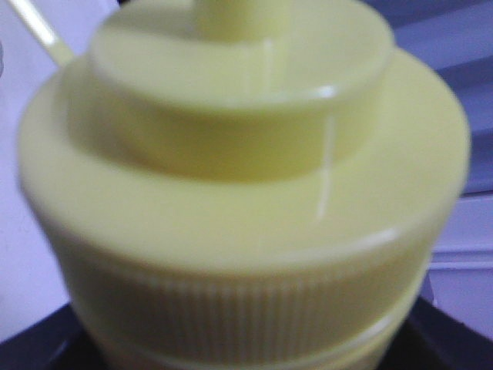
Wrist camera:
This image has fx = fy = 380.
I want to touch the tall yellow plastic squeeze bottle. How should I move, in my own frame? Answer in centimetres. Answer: 0.3 centimeters left, then 5.0 centimeters up, then 3.8 centimeters back
